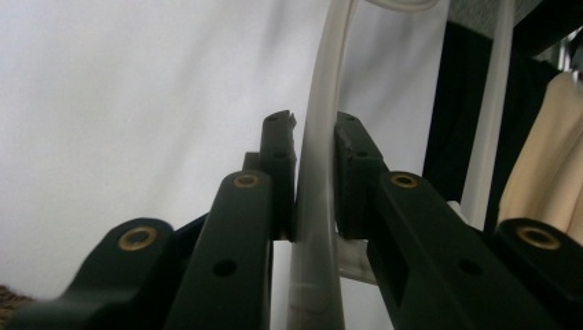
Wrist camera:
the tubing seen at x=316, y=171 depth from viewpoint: 89mm
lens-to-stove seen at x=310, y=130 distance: Can't see any stove
